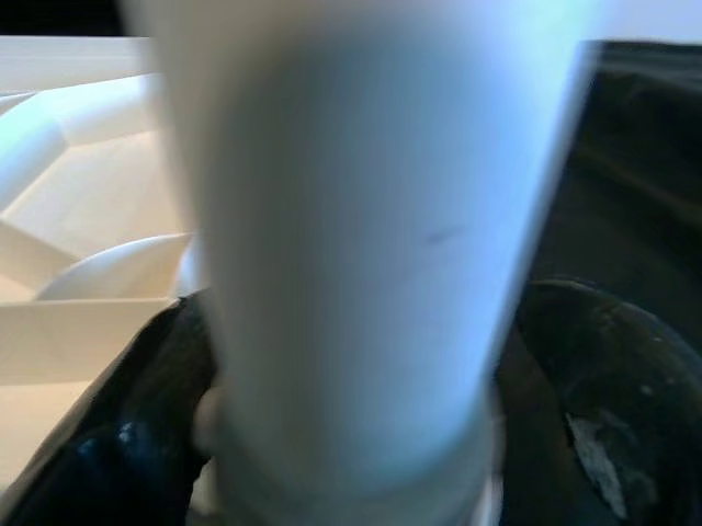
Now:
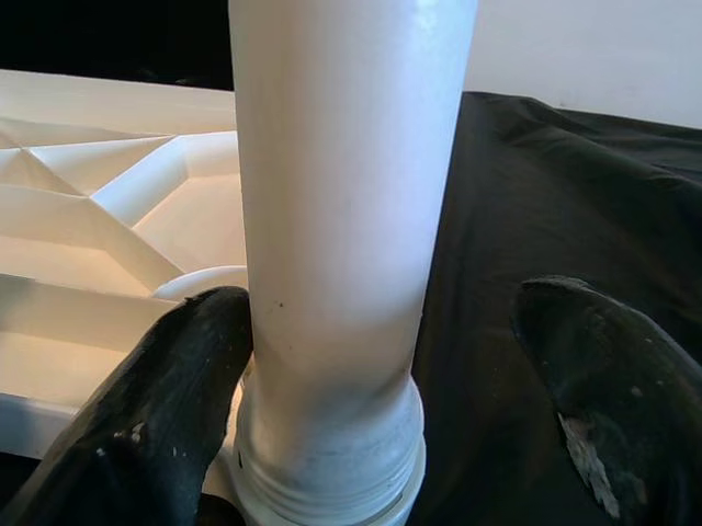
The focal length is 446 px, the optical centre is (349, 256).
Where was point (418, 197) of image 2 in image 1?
moved
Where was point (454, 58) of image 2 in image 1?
moved
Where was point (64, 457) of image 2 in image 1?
on the gripper
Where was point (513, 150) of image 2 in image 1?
hidden
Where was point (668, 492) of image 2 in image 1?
on the gripper
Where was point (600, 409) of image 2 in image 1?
on the gripper
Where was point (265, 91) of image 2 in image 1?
moved
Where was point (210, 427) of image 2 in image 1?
on the gripper
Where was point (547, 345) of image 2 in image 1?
on the gripper
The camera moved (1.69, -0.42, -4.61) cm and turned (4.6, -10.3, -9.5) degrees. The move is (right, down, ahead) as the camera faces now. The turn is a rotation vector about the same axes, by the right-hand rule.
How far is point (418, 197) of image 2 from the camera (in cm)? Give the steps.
In image 1: it moved, so can't triangulate
Estimated depth ≈ 7.1 cm
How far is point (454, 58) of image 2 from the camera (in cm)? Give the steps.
In image 1: it moved, so can't triangulate
Estimated depth ≈ 6.4 cm
